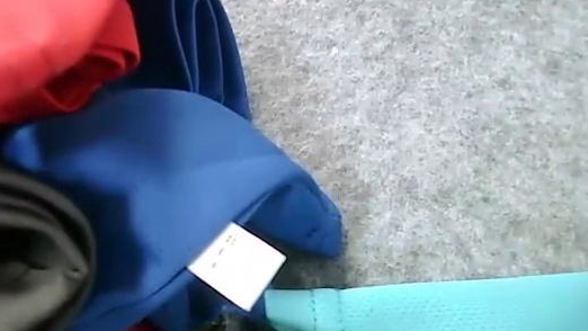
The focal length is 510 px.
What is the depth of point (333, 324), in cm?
13.0
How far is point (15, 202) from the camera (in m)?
0.093
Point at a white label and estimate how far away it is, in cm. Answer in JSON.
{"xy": [237, 267], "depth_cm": 10.8}
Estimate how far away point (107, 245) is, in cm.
11.0
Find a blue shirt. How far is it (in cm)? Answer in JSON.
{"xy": [136, 169], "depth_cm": 11.5}
